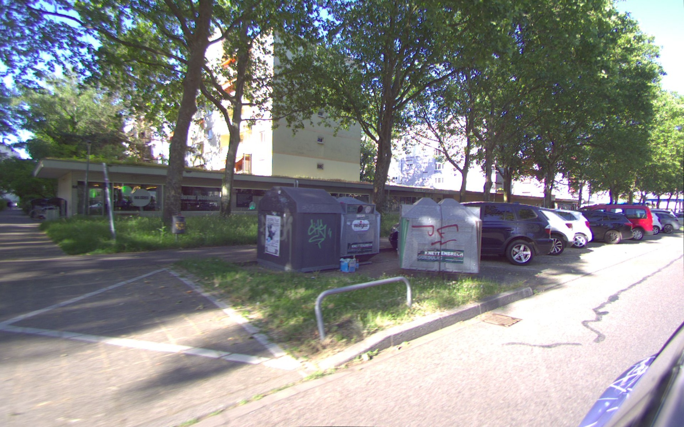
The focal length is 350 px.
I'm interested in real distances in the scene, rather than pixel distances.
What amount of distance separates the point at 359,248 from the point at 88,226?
359 inches

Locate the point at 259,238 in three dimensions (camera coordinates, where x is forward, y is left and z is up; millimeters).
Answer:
(8234, 1822, -642)

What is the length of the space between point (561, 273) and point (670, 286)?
1859 millimetres

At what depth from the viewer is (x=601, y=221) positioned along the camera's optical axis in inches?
643

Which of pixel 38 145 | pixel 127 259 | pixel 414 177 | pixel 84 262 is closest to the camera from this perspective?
pixel 84 262

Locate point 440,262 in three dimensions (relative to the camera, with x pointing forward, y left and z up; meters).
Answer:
(6.74, -1.96, -0.98)

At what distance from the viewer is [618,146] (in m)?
28.6

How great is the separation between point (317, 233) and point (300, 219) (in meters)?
0.54

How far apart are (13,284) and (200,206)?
90.1ft

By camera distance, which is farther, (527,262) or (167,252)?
(527,262)

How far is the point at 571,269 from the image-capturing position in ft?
29.0

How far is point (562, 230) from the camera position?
11646mm

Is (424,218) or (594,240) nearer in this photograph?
(424,218)

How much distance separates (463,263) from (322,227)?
2.88m

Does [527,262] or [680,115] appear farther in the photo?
[680,115]

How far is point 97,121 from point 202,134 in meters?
10.6

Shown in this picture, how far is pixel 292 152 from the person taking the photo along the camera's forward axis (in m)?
35.2

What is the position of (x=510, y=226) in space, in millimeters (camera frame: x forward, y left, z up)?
(9548, -4675, -445)

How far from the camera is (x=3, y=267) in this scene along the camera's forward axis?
6485 mm

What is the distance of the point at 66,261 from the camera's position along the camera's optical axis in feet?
23.9

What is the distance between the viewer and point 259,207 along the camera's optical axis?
8.28 m

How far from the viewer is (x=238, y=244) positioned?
418 inches

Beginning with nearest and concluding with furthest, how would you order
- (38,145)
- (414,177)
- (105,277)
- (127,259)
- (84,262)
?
1. (105,277)
2. (84,262)
3. (127,259)
4. (38,145)
5. (414,177)
